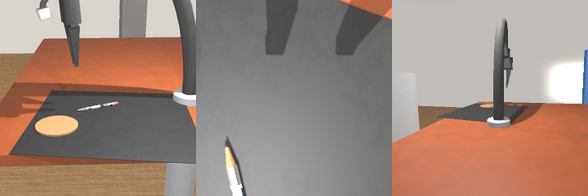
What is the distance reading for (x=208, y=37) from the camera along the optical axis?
0.748ft

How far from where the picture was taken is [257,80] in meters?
0.232

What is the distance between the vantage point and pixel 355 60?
0.231 m

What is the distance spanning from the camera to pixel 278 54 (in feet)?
0.754

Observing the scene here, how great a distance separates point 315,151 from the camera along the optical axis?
0.781ft
